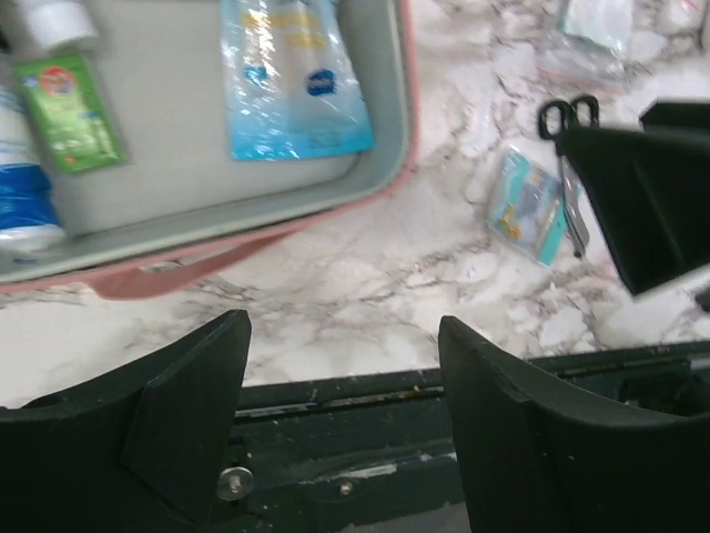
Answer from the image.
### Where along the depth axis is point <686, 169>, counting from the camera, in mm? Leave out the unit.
155

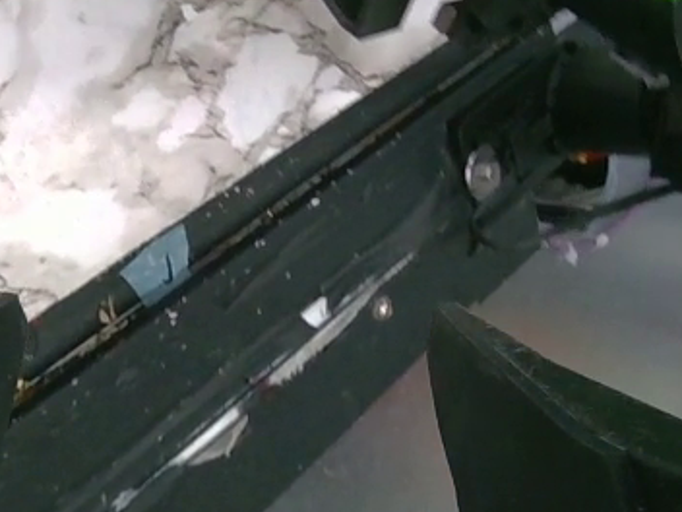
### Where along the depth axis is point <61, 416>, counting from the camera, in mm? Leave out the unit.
289

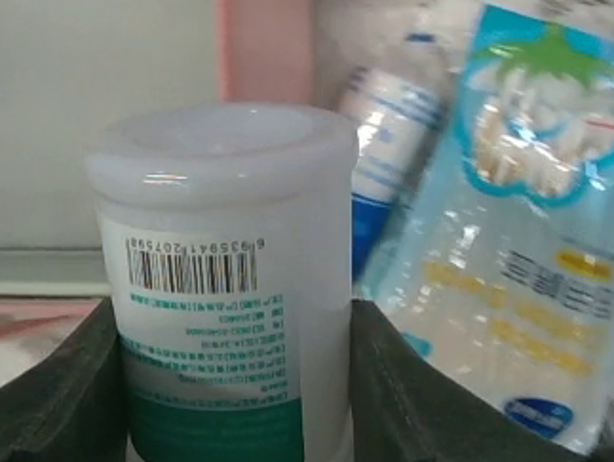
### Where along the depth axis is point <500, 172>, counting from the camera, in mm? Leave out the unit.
258

